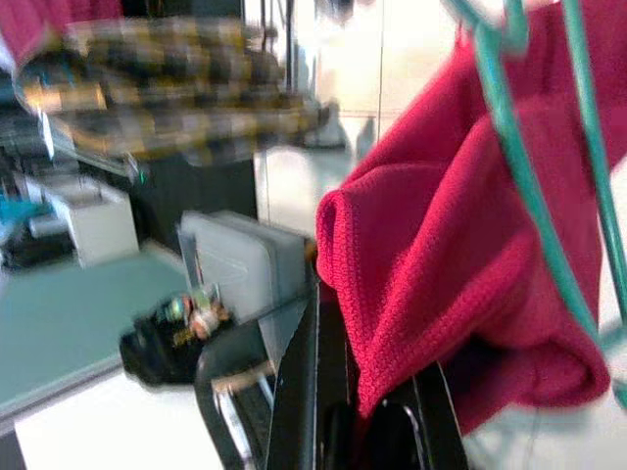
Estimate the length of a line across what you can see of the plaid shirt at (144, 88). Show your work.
True span ≈ 71.9 cm
Edge pixels: (16, 83), (300, 96)
Apparent span = √((300 − 16)² + (96 − 83)²) = 284 px
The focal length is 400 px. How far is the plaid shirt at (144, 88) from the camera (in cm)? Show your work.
Distance from the camera = focal length × true span / apparent span = 400 × 71.9 / 284 = 101.3 cm
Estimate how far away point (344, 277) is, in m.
0.07
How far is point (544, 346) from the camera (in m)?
0.09
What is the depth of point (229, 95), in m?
1.09
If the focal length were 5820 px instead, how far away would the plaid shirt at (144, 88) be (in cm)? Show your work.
Distance from the camera = focal length × true span / apparent span = 5820 × 71.9 / 284 = 1473.4 cm
